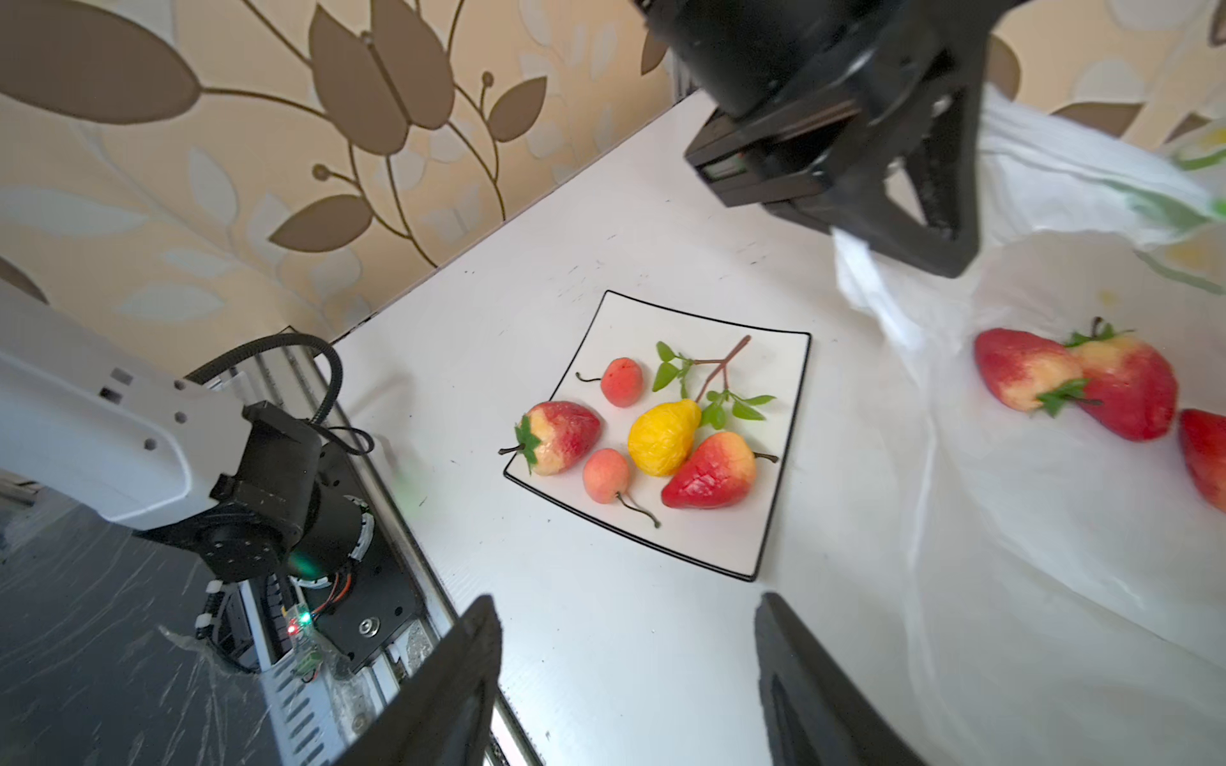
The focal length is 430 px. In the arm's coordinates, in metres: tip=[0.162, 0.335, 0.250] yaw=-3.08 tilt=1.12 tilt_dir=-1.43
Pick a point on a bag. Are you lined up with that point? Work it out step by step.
Bag: pixel (1029, 530)
Where the gripper would land if it went straight down: (673, 686)
Gap right in the image: about 0.254 m
Gap up in the image: about 0.081 m
Image right, in the arm's axes = (cos(yaw), sin(yaw)) = (cos(-3.08), sin(-3.08)) = (-0.998, -0.062)
Image up, in the arm's axes = (-sin(yaw), cos(yaw)) = (0.062, -0.998)
Move = gap right * image right + gap up * image up = 0.254 * (-0.998, -0.062) + 0.081 * (0.062, -0.998) = (-0.248, -0.097) m
New position = tip + move = (0.162, 0.335) + (-0.248, -0.097) = (-0.086, 0.238) m
Distance to move = sqrt((-0.248)^2 + (-0.097)^2) = 0.266 m
Lined up (within 0.02 m)? 0.266 >= 0.02, so no
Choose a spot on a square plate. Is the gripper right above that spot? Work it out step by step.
Square plate: pixel (717, 543)
Where the gripper would land if it went straight down: (673, 686)
Gap right in the image: about 0.039 m
Gap up in the image: about 0.083 m
Image right, in the arm's axes = (cos(yaw), sin(yaw)) = (cos(-3.08), sin(-3.08)) = (-0.998, -0.062)
Image up, in the arm's axes = (-sin(yaw), cos(yaw)) = (0.062, -0.998)
Move = gap right * image right + gap up * image up = 0.039 * (-0.998, -0.062) + 0.083 * (0.062, -0.998) = (-0.034, -0.085) m
New position = tip + move = (0.162, 0.335) + (-0.034, -0.085) = (0.128, 0.250) m
Distance to move = sqrt((-0.034)^2 + (-0.085)^2) = 0.092 m
Lined up (within 0.02 m)? 0.092 >= 0.02, so no
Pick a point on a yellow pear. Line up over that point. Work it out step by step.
Yellow pear: pixel (663, 435)
Where the gripper would land if it went straight down: (673, 686)
Gap right in the image: about 0.005 m, after correcting for the viewing angle (in raw pixels, the point is left of the landing spot)
Gap up in the image: about 0.146 m
Image right, in the arm's axes = (cos(yaw), sin(yaw)) = (cos(-3.08), sin(-3.08)) = (-0.998, -0.062)
Image up, in the arm's axes = (-sin(yaw), cos(yaw)) = (0.062, -0.998)
Move = gap right * image right + gap up * image up = 0.005 * (-0.998, -0.062) + 0.146 * (0.062, -0.998) = (0.004, -0.146) m
New position = tip + move = (0.162, 0.335) + (0.004, -0.146) = (0.166, 0.189) m
Distance to move = sqrt(0.004^2 + (-0.146)^2) = 0.146 m
Lined up before the move (within 0.02 m)? 0.146 >= 0.02, so no
